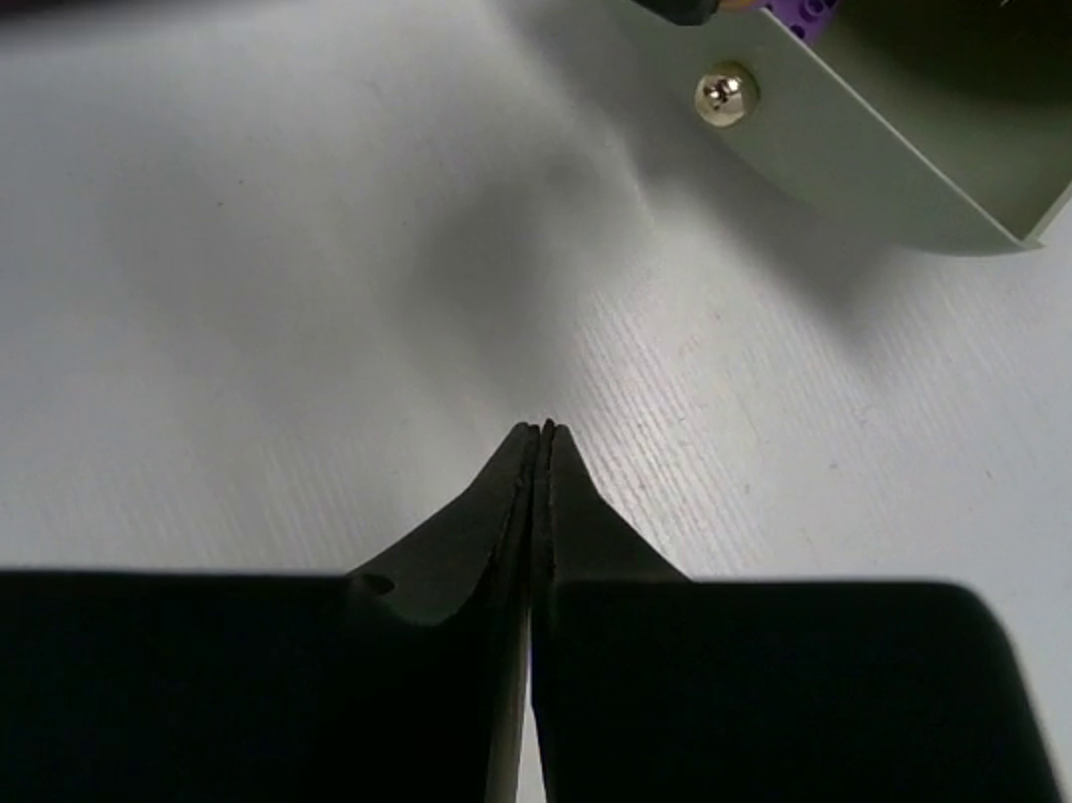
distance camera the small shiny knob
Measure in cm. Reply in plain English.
The small shiny knob appears at a camera distance of 27.4 cm.
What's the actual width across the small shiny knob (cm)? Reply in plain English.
The real width of the small shiny knob is roughly 2.1 cm.
